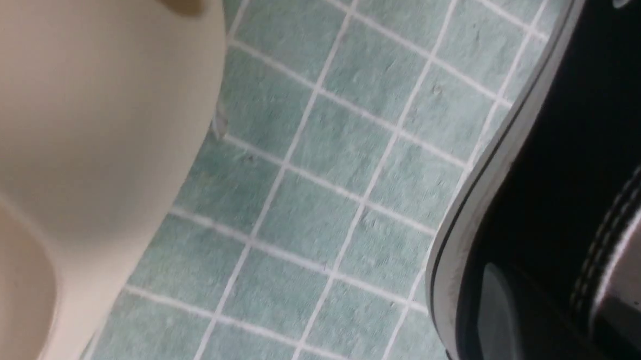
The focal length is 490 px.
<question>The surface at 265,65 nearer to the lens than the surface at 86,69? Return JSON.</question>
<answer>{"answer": false}</answer>
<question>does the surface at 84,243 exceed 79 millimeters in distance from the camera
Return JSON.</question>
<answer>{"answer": true}</answer>
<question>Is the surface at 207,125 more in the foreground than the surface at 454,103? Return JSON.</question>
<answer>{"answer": true}</answer>
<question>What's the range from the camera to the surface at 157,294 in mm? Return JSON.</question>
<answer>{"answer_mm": 240}</answer>
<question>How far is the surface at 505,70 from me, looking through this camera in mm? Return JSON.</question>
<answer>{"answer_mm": 275}</answer>
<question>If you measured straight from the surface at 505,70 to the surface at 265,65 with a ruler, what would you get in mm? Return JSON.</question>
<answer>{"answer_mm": 135}</answer>
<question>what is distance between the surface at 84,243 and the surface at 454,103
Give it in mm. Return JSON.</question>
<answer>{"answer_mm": 196}</answer>
